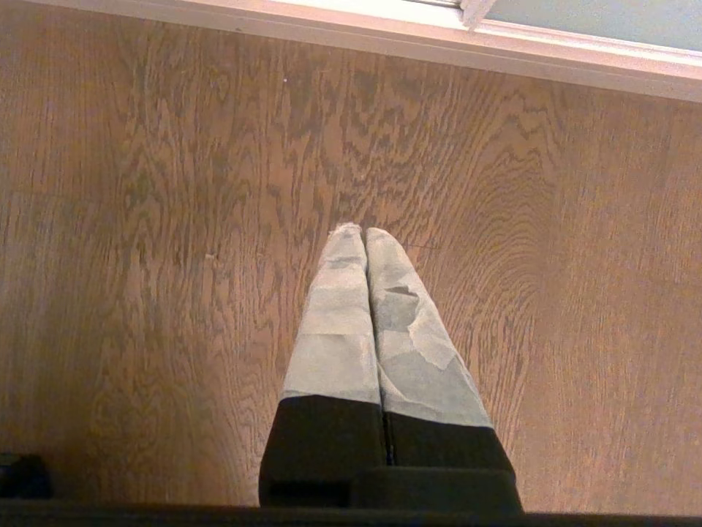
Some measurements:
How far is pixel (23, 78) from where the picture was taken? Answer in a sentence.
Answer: The estimated depth of pixel (23, 78) from the camera is 54.7 centimetres.
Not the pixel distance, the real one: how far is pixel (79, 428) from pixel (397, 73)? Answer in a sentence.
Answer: As the crow flies, pixel (79, 428) to pixel (397, 73) is 60.6 centimetres.
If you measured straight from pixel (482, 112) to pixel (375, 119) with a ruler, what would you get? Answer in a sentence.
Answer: In the real scene, pixel (482, 112) and pixel (375, 119) are separated by 13.6 centimetres, point to point.
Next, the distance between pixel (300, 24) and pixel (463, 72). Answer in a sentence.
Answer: distance from pixel (300, 24) to pixel (463, 72) is roughly 21.1 centimetres
